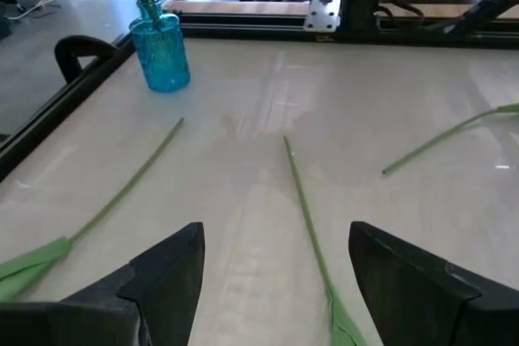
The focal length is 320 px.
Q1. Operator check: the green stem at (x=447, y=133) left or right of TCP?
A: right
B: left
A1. A

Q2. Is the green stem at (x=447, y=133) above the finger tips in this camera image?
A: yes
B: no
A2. A

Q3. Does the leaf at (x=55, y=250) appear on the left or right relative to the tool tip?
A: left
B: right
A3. A

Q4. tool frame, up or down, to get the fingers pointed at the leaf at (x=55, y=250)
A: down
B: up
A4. A

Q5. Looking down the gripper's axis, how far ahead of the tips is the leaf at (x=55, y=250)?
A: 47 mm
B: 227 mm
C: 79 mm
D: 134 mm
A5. D

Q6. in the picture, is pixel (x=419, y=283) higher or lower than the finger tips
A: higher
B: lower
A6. B

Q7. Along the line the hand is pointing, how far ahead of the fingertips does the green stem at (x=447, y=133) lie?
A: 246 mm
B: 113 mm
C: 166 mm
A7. A

